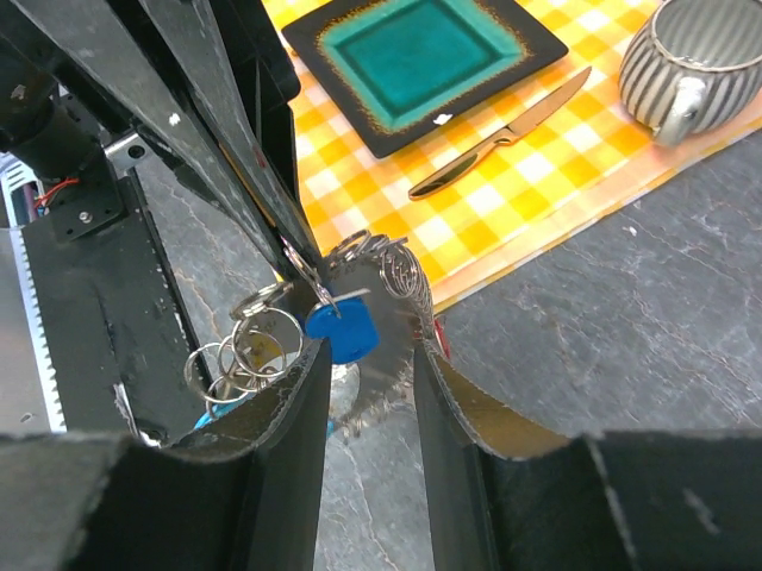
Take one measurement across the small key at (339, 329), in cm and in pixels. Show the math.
Real span ≈ 2.1 cm
Endpoints: (311, 337), (371, 322)
Span in the image = √((371 − 311)² + (337 − 322)²) = 62 px
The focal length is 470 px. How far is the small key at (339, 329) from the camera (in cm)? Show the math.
Depth = focal length × real span / span in the image = 470 × 2.1 / 62 = 15.9 cm
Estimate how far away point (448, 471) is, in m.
0.082
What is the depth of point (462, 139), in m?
0.419
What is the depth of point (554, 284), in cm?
35.9
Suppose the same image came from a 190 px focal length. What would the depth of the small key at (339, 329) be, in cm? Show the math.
Depth = focal length × real span / span in the image = 190 × 2.1 / 62 = 6.4 cm
